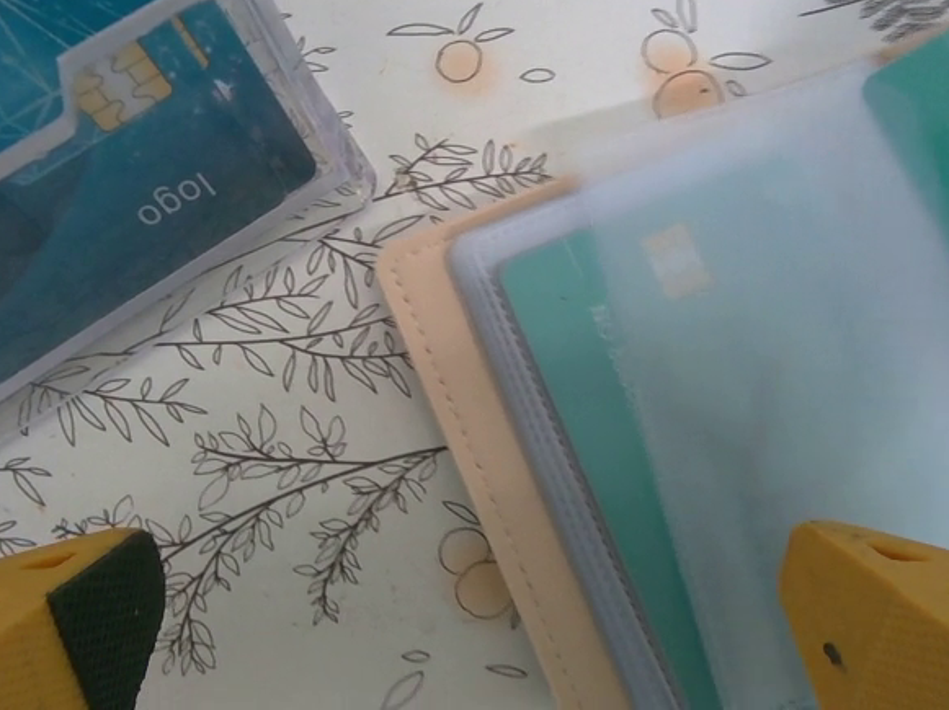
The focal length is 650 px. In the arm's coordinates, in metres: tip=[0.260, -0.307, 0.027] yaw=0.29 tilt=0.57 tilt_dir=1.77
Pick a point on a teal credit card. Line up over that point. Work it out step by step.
Teal credit card: pixel (569, 343)
Spot straight below the gripper: (463, 533)
Gap right in the image ≈ 0.017 m
Gap up in the image ≈ 0.032 m
Image right, in the arm's axes = (cos(yaw), sin(yaw)) = (cos(0.29), sin(0.29)) = (0.958, 0.286)
Image up, in the arm's axes = (-sin(yaw), cos(yaw)) = (-0.286, 0.958)
Move = gap right × image right + gap up × image up = 0.017 × (0.958, 0.286) + 0.032 × (-0.286, 0.958) = (0.007, 0.036) m
Target = tip + move = (0.260, -0.307) + (0.007, 0.036) = (0.267, -0.271) m
Distance to move = √(0.007² + 0.036²) = 0.037 m
Lined up to begin with (within 0.02 m)? 0.037 ≥ 0.02, so no
